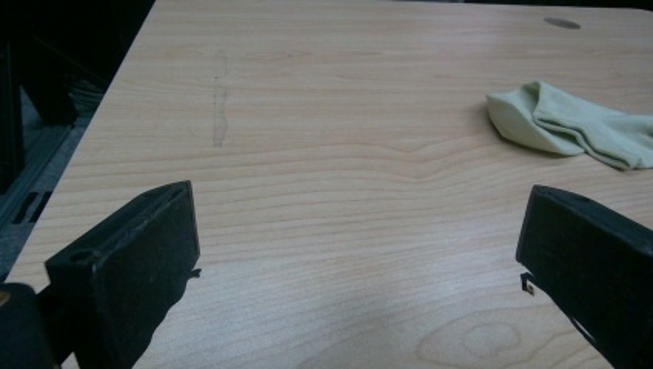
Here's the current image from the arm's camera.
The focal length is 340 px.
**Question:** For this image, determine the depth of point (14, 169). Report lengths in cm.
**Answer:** 94 cm

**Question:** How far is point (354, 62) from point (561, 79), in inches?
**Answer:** 8 in

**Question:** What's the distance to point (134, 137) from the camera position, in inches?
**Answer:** 8 in

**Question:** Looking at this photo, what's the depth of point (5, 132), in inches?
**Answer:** 37 in

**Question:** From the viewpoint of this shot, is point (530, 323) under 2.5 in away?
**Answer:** Nope

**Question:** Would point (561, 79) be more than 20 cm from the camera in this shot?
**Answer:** Yep

